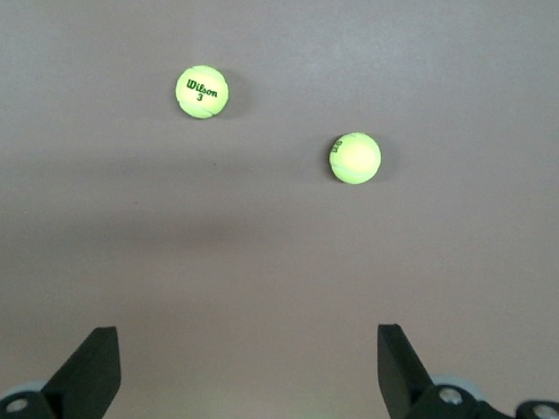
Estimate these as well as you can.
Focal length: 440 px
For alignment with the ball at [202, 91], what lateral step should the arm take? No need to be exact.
3 inches to the left
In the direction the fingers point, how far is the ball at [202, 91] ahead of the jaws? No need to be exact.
16 inches
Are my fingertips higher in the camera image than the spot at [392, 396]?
yes
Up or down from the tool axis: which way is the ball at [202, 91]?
up
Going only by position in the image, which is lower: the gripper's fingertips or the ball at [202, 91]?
the gripper's fingertips
